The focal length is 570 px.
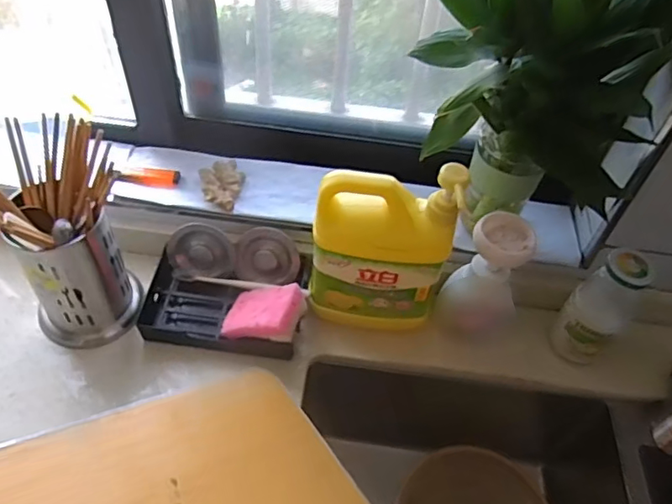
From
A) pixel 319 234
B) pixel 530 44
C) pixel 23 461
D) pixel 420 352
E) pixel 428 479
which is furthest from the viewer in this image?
pixel 428 479

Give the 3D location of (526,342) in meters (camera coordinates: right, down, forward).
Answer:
(0.233, 0.111, 0.694)

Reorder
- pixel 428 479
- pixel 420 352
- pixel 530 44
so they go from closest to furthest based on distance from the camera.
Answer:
pixel 530 44, pixel 420 352, pixel 428 479

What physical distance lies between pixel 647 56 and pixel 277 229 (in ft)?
1.446

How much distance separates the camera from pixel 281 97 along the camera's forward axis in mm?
887

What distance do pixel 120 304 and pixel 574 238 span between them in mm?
569

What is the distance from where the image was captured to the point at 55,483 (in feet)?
1.292

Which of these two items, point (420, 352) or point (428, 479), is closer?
point (420, 352)

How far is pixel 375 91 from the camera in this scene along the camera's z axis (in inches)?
33.55

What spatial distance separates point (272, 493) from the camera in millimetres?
478

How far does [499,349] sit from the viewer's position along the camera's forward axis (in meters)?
0.682

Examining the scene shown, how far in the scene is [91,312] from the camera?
25.31 inches

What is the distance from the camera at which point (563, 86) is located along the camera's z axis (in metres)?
0.496

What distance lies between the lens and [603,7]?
450mm

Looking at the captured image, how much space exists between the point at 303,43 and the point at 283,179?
0.219m

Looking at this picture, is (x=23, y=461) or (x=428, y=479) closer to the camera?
(x=23, y=461)

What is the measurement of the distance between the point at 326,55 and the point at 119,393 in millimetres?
536

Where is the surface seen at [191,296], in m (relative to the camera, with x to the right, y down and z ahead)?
(-0.183, 0.056, 0.719)

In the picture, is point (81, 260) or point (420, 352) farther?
point (420, 352)

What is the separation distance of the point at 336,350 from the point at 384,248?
6.94 inches

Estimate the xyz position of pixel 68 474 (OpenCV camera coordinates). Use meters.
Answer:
(-0.191, 0.158, 0.403)

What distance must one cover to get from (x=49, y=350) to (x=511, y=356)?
0.546m

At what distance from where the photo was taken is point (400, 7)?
749 mm
